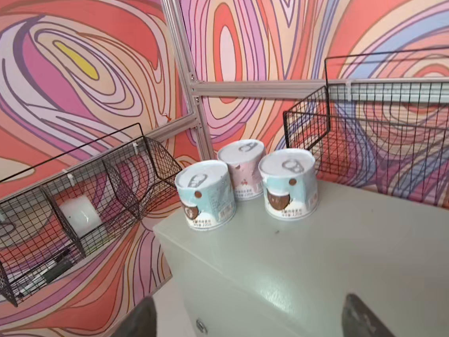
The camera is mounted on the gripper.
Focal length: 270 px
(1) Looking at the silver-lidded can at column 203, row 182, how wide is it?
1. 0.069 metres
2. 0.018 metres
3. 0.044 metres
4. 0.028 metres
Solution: 1
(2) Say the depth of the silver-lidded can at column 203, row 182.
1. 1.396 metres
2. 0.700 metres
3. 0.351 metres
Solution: 3
